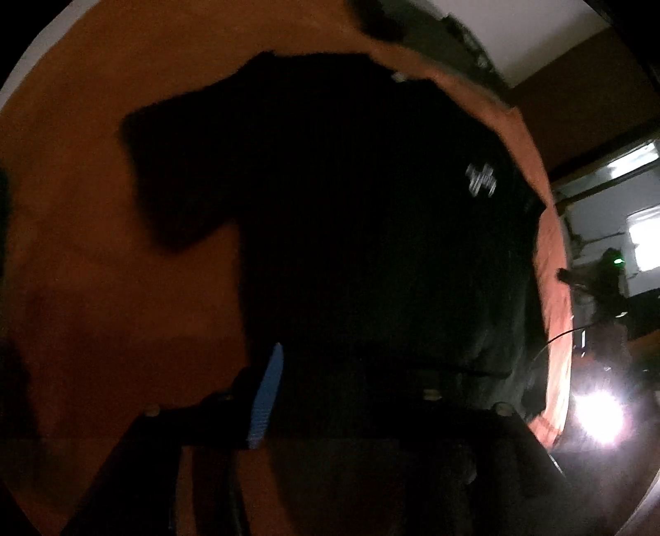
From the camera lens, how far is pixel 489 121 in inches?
16.00

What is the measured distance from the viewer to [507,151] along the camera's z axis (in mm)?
387

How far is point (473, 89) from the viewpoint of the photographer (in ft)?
1.36

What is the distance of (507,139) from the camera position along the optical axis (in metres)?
0.43

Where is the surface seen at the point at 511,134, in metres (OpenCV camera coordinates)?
(0.476, -0.377, 0.447)

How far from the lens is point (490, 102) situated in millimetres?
441

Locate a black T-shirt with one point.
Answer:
(351,231)

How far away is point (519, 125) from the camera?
19.63 inches

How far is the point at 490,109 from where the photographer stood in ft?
1.40

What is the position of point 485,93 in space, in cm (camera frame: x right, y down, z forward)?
(41.3, -49.0, 43.1)

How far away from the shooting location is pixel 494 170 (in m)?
0.35
